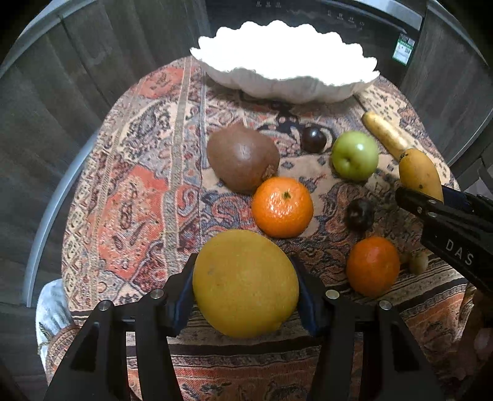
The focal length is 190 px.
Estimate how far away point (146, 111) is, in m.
0.24
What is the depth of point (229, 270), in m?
0.08
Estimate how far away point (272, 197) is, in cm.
13.0
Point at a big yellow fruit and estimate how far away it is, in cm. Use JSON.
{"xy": [245, 280], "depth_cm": 7.5}
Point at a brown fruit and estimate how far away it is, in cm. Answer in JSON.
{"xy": [243, 158], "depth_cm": 13.7}
